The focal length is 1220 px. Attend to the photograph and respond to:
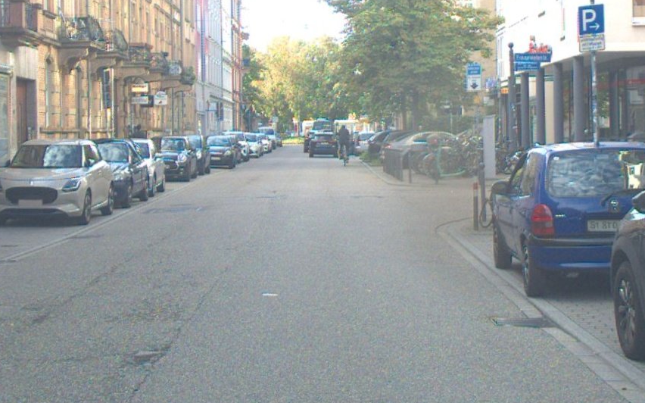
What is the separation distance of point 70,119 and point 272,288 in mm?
32543

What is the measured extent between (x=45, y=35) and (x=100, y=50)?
463cm

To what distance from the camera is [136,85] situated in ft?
187

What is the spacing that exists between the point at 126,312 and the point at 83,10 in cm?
3720

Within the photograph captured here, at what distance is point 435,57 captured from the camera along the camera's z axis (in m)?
53.5

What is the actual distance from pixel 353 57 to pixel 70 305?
43135mm

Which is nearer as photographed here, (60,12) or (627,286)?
(627,286)

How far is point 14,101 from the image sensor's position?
3481cm

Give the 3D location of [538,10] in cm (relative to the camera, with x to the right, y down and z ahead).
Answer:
(728, -610, 4101)

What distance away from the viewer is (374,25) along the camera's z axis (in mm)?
52853

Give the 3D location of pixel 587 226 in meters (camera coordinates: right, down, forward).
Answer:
(2.45, 0.21, 11.39)

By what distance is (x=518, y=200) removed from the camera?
41.6 ft

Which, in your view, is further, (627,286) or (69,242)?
(69,242)

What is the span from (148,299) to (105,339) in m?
2.20

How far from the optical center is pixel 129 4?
56.8 meters

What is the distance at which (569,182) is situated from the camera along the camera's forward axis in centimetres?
1241

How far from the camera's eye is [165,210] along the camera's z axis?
1008 inches

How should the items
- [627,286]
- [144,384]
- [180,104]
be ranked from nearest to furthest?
1. [144,384]
2. [627,286]
3. [180,104]

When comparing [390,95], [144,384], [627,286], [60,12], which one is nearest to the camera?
[144,384]

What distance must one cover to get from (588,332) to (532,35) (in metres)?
33.1

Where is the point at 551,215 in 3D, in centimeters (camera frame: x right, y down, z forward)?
(214, 12, 1147)

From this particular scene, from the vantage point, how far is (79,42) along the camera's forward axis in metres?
41.3

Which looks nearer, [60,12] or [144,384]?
[144,384]
